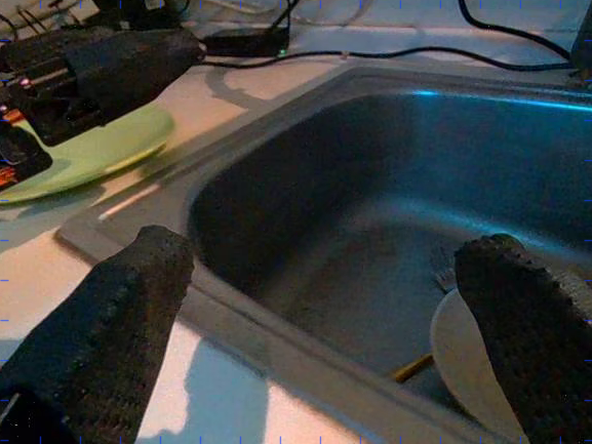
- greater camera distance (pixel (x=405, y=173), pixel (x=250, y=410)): Pixel (x=405, y=173)
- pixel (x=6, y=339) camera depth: 219 millimetres
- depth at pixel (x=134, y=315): 72 millimetres
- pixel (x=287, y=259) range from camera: 459 millimetres
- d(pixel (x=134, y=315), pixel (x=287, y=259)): 388 millimetres
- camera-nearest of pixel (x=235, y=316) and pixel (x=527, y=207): Pixel (x=235, y=316)
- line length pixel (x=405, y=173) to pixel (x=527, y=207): 138 millimetres
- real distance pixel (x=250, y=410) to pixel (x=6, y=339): 144 millimetres
